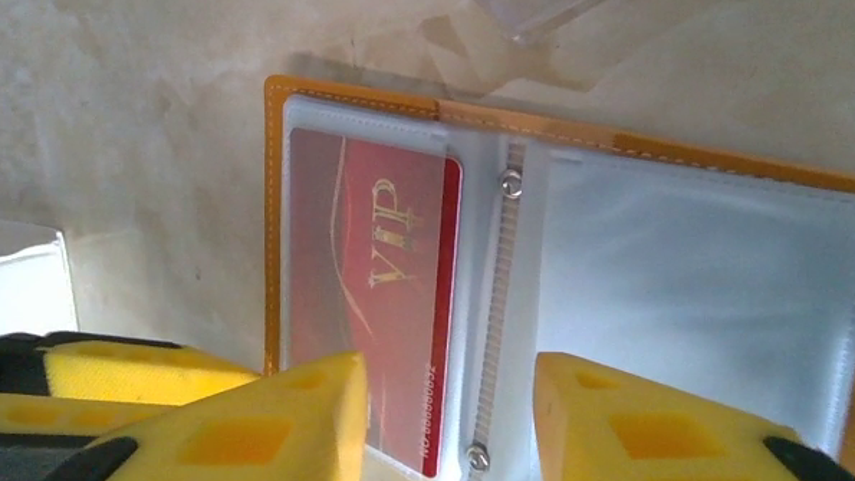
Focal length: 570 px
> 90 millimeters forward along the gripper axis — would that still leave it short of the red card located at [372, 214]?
no
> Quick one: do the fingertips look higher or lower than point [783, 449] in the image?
In the image, the fingertips appear higher than point [783, 449].
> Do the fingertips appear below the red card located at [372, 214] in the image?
Yes.
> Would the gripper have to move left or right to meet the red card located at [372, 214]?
In this image, the red card located at [372, 214] sits on the gripper's left.
